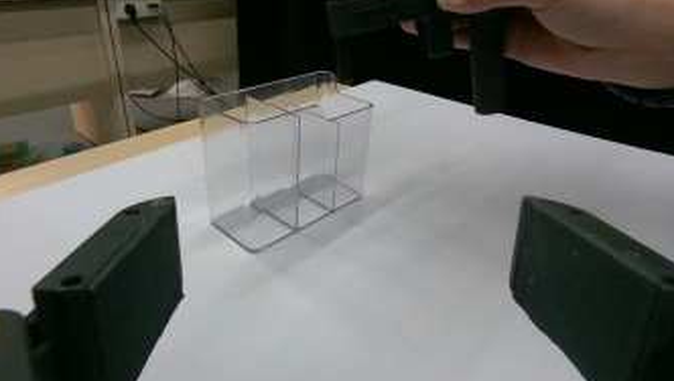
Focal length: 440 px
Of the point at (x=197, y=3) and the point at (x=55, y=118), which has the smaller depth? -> The point at (x=197, y=3).
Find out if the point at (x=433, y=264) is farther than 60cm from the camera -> No.
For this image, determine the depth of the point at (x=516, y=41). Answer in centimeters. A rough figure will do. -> Roughly 33cm.
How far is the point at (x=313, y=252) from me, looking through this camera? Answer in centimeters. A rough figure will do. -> Roughly 33cm.
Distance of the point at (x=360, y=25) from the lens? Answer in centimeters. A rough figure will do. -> Roughly 31cm.
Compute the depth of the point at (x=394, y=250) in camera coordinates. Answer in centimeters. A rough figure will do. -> Roughly 34cm.
